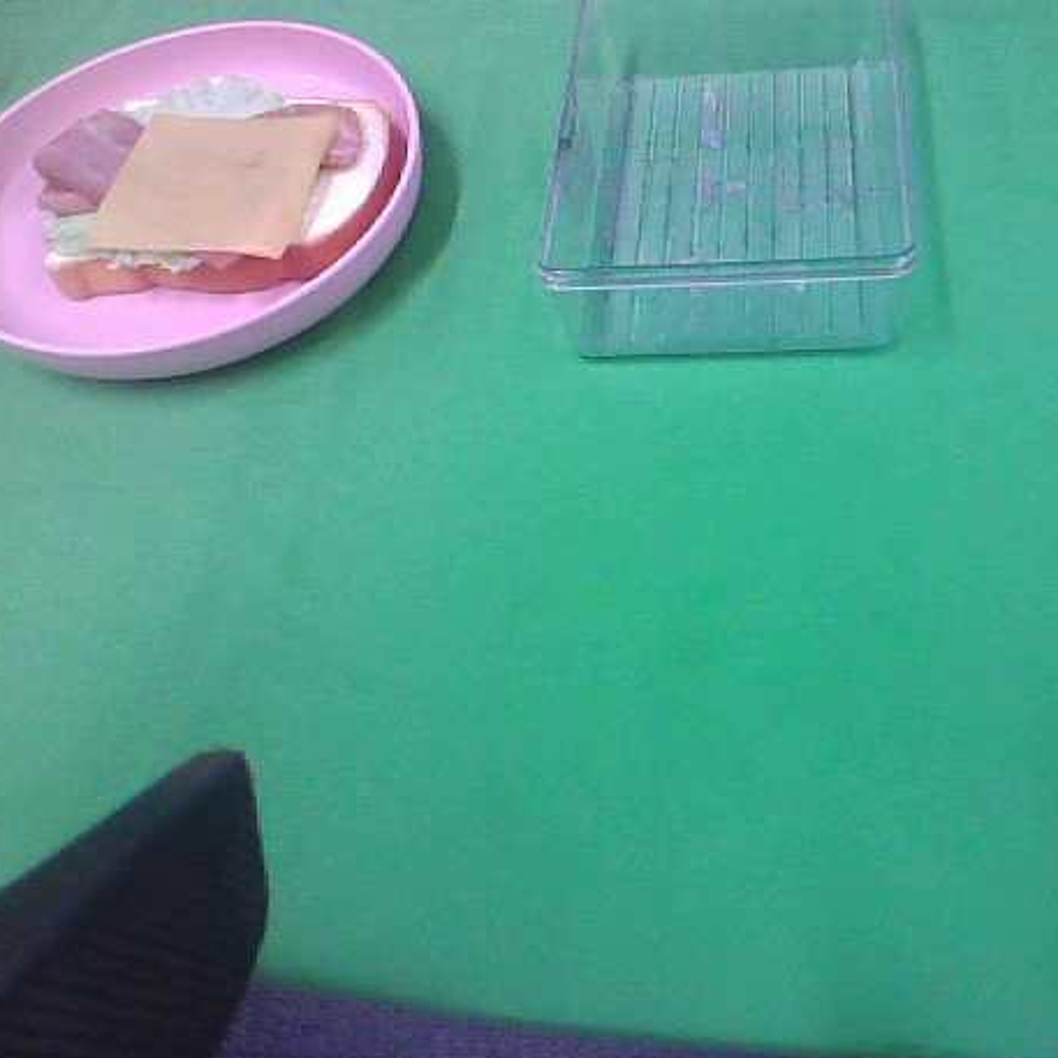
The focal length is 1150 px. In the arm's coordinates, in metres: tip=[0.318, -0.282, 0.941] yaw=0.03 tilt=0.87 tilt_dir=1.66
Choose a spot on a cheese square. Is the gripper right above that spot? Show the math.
Cheese square: at (202, 184)
Where the gripper would land: (685, 1021)
Error right in the image ≈ -0.193 m
Error up in the image ≈ 0.319 m
Image right, in the arm's axes = (cos(yaw), sin(yaw)) = (cos(0.03), sin(0.03)) = (1.000, 0.030)
Image up, in the arm's axes = (-sin(yaw), cos(yaw)) = (-0.030, 1.000)
Move = error right × image right + error up × image up = -0.193 × (1.000, 0.030) + 0.319 × (-0.030, 1.000) = (-0.203, 0.313) m
Goal = tip + move = (0.318, -0.282) + (-0.203, 0.313) = (0.115, 0.031) m
Distance to move = √((-0.203)² + 0.313²) = 0.373 m
Lined up (within 0.02 m)? 0.373 ≥ 0.02, so no
